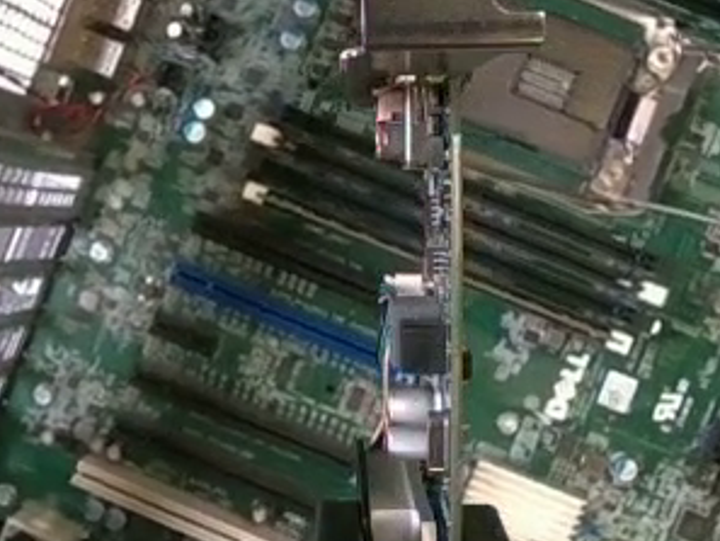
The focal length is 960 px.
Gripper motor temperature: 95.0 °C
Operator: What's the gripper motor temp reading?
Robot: The gripper motor temperature reads 95.0 °C.
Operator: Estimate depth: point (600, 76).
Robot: 13.6 inches
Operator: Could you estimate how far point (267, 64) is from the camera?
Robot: 13.8 inches
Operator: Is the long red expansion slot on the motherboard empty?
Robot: There's no long red slot visible; the brightly colored one is blue.
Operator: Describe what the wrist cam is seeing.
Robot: A small circuit board with a metal bracket is seen edge-on above a green computer motherboard with memory slots and expansion slots.
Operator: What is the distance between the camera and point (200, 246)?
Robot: 14.0 inches
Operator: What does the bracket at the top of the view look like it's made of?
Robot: It looks like bare, shiny metal.
